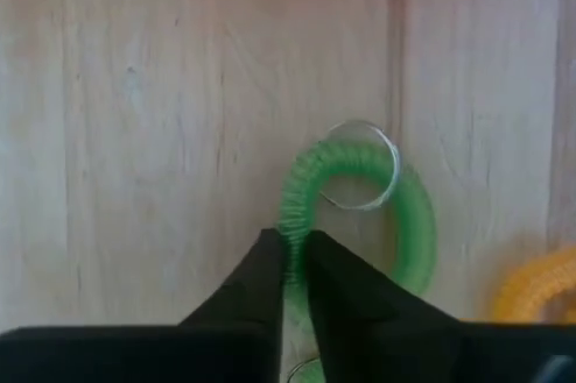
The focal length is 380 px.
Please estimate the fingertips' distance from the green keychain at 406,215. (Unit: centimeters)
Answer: 3.3 cm away.
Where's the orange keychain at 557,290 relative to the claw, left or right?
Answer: My answer: right.
